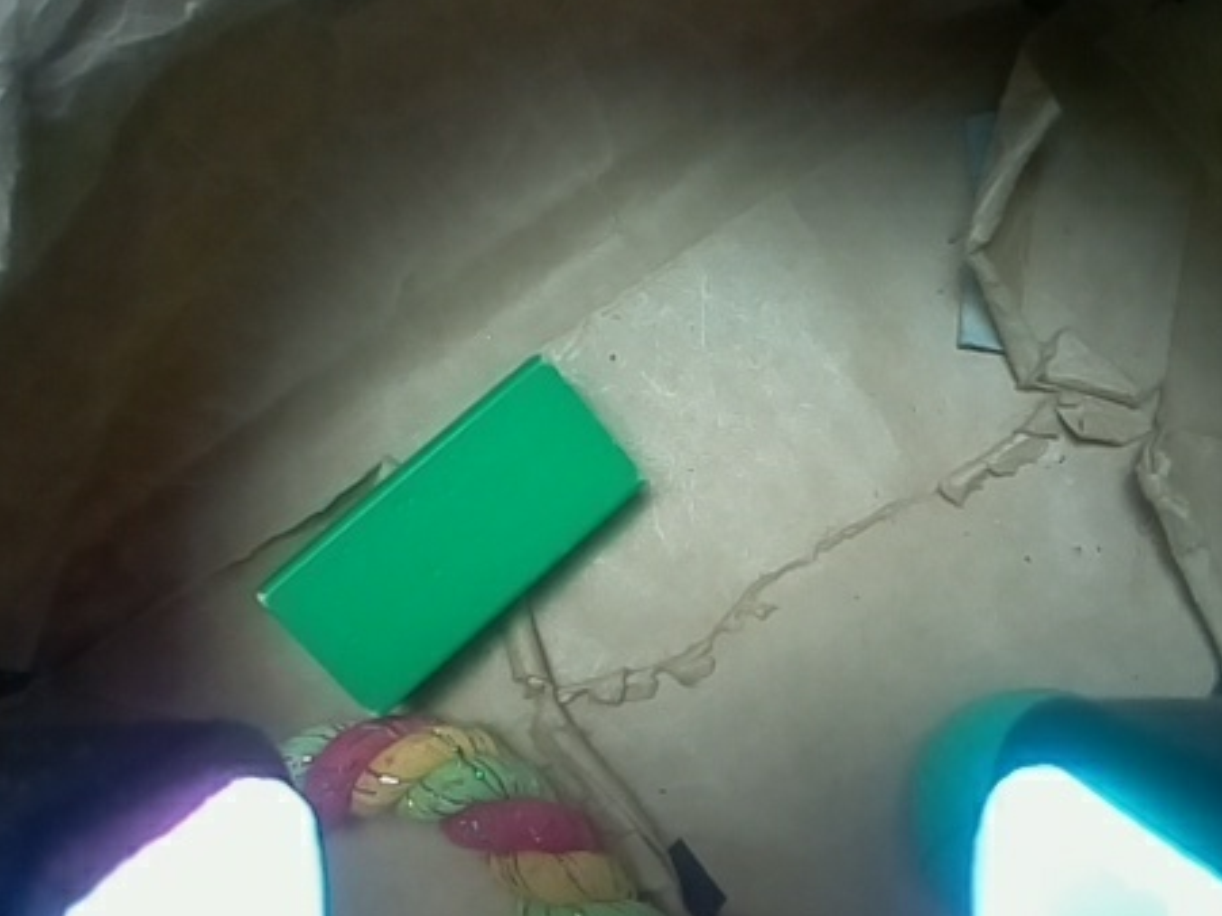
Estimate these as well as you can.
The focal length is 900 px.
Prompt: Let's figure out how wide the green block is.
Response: 0.030 m

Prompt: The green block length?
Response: 0.063 m

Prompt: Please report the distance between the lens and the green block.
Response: 0.152 m

